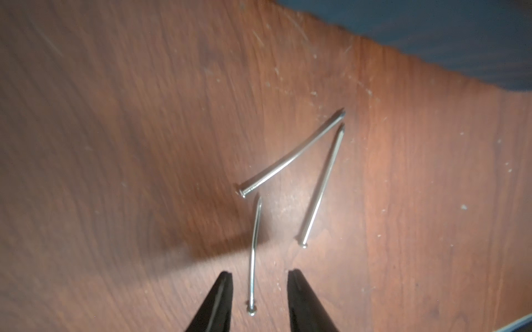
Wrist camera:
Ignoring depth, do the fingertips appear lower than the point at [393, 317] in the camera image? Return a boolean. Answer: False
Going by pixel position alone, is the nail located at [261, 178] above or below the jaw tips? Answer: Above
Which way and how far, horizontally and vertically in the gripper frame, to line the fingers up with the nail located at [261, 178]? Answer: 0.1 cm left; 3.5 cm up
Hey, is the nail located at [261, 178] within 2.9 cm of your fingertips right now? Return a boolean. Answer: False
